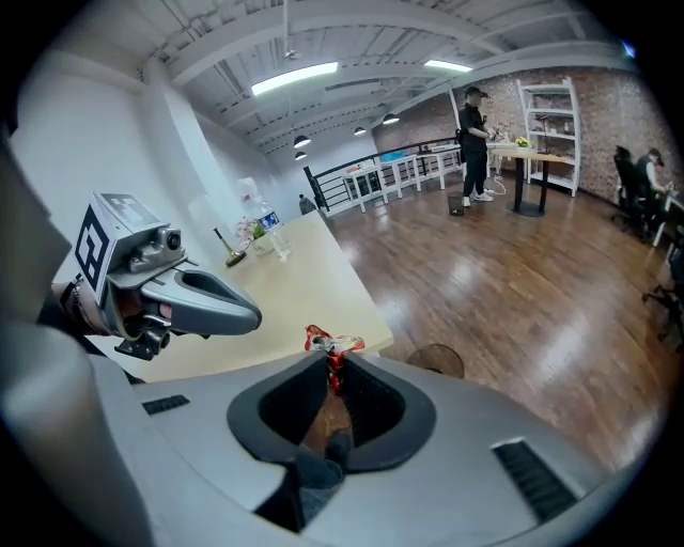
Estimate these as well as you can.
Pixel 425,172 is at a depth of 3.502 m.
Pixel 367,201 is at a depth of 3.596 m.
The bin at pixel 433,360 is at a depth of 0.721 m.
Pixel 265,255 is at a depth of 0.652 m.
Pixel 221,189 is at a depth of 1.267 m.
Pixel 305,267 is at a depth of 0.442 m.
